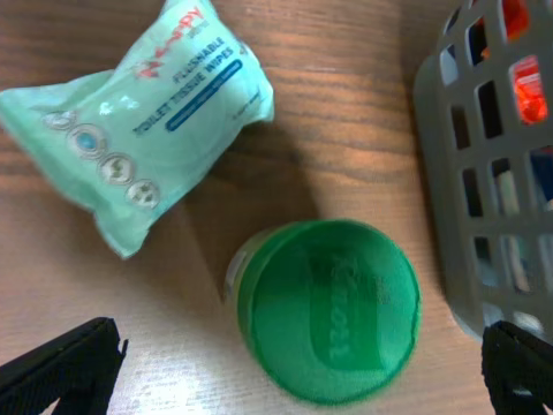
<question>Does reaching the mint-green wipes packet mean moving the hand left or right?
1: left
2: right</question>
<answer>1</answer>
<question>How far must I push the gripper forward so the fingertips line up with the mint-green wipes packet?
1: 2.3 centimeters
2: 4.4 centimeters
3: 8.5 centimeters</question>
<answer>3</answer>
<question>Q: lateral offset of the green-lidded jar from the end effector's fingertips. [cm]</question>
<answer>0.9 centimeters right.</answer>
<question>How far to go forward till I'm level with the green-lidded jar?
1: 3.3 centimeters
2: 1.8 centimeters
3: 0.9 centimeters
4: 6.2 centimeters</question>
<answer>1</answer>
